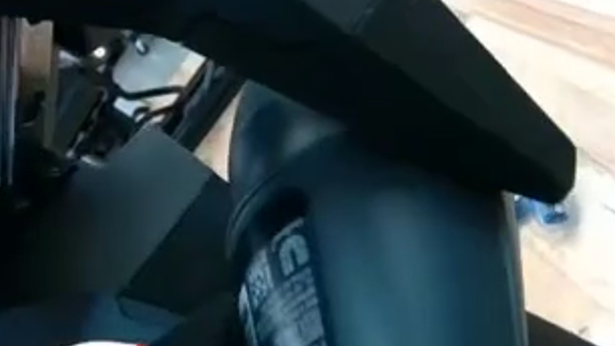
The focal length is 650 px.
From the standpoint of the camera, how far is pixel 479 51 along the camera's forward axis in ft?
0.28

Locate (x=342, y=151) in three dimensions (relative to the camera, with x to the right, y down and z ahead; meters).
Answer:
(0.004, -0.002, 0.080)

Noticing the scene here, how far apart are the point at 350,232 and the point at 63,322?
0.210 ft

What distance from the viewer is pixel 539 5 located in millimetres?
378

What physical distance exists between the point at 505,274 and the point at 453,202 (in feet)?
0.03

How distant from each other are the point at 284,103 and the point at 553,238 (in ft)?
0.78

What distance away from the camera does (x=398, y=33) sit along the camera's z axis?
0.249ft

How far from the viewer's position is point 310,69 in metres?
0.07

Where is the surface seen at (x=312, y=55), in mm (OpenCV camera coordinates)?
(1, -13, 74)

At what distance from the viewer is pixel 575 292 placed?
272mm

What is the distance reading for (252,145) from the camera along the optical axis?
9.1cm

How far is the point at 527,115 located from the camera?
0.08 meters

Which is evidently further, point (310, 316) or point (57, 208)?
point (57, 208)

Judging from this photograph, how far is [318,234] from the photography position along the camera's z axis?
76 millimetres

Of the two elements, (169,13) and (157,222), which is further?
(157,222)

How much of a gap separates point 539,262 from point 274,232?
0.788 ft

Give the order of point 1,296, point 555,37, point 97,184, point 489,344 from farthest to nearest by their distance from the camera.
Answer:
point 555,37 → point 97,184 → point 1,296 → point 489,344

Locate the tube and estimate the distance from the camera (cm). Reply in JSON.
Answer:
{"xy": [370, 324], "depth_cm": 6.9}
